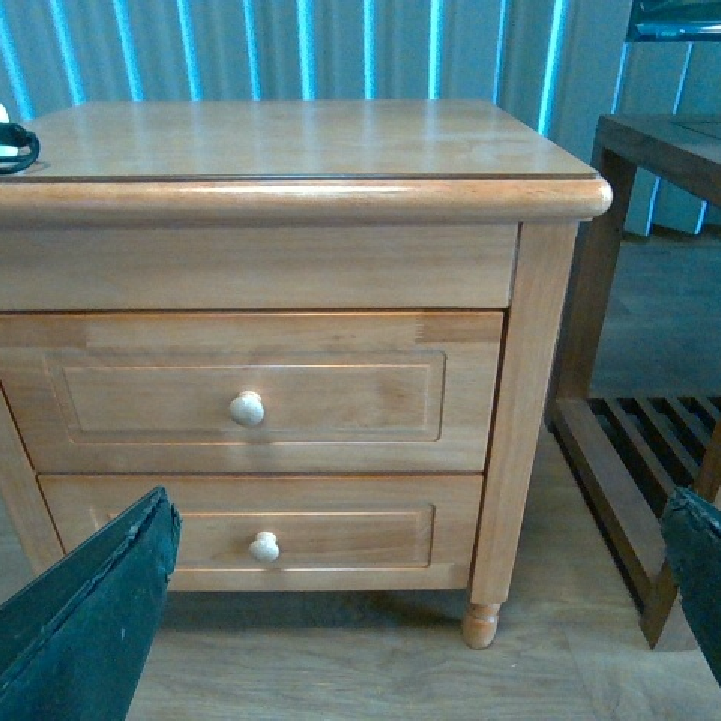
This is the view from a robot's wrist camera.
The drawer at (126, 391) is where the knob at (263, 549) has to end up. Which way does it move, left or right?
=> left
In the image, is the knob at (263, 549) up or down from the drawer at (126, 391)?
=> down
